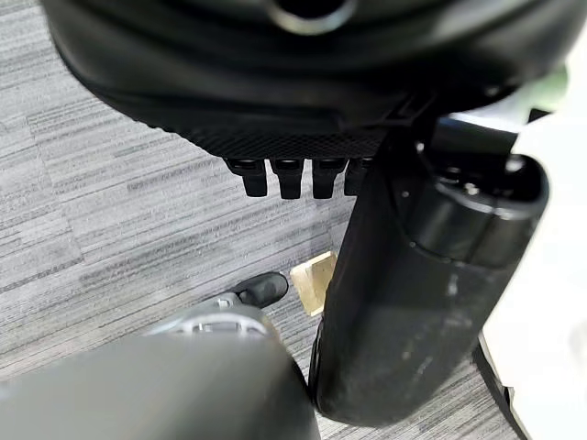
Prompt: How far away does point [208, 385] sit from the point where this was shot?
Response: The distance between the lens and point [208, 385] is 8.1 cm.

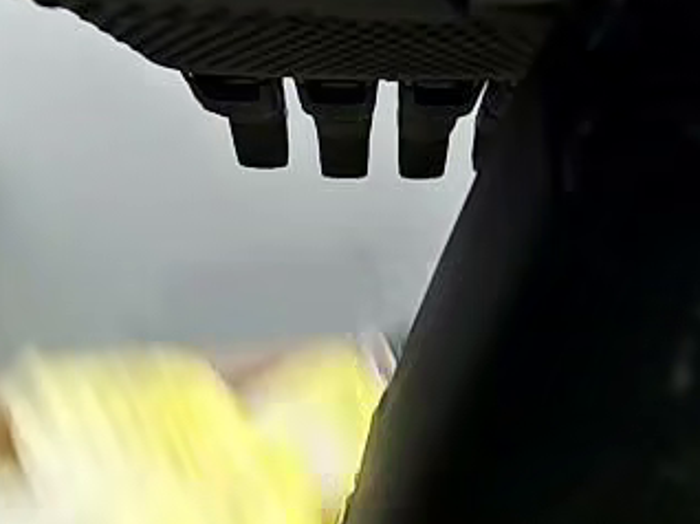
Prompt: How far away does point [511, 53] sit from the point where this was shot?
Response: The distance between the lens and point [511, 53] is 7.3 cm.

